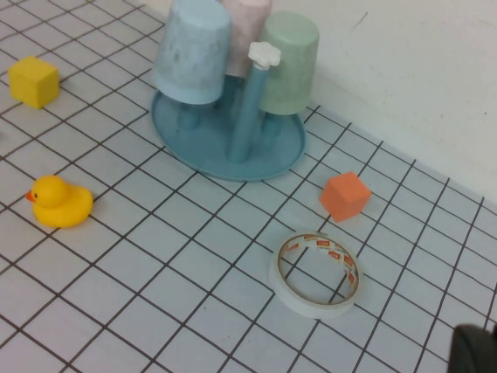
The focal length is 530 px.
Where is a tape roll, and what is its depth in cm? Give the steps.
Pixel: (320, 242)
Edge pixels: (273, 254), (355, 295)
Size in pixels = √((355 − 273)² + (295 − 254)²) = 92 px
True size ≈ 8.9 cm
Distance from the camera = focal length × true size / size in pixels = 530 × 8.9 / 92 = 51.3 cm
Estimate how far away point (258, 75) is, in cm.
51.8
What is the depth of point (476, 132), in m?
0.646
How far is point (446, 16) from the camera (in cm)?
58.3
